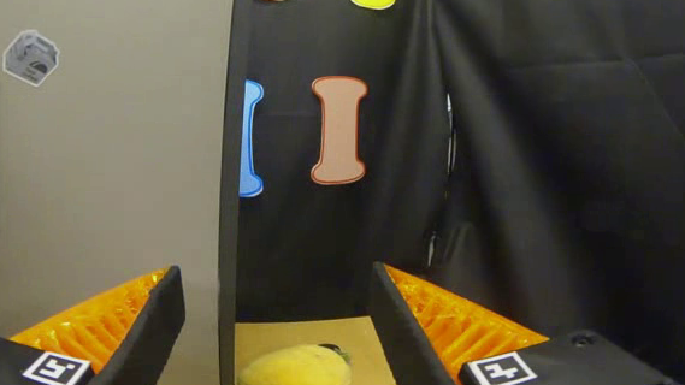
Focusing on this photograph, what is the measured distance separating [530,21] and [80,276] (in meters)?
1.022

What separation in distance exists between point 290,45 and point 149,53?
0.731m

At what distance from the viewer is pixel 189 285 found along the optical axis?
319 millimetres

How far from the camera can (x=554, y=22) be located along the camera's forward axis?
2.384ft

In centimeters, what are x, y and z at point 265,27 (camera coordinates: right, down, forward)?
(-18.9, -47.2, 87.5)

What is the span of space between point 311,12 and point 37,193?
89.6 centimetres

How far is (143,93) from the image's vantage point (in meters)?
0.257

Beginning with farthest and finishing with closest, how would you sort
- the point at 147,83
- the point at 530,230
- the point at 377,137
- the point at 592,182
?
1. the point at 377,137
2. the point at 530,230
3. the point at 592,182
4. the point at 147,83

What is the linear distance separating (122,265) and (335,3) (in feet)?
3.132

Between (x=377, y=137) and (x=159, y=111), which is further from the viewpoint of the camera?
(x=377, y=137)

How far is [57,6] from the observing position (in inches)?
7.86

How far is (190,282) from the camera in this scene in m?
0.319

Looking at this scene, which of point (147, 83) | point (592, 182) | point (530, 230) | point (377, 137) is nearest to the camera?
point (147, 83)

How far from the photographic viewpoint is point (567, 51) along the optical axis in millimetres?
711

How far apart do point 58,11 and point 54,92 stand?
2.89 inches

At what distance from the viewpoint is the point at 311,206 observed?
3.380ft

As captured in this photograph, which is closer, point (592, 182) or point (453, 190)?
point (592, 182)

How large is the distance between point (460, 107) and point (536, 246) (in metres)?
0.484

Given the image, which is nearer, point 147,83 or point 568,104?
point 147,83

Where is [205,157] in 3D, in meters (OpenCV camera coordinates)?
(-0.110, -0.030, 0.294)

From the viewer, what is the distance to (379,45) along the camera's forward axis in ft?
3.355

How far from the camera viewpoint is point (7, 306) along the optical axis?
23.1 cm

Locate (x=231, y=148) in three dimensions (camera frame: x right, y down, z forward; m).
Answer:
(-0.091, -0.040, 0.305)
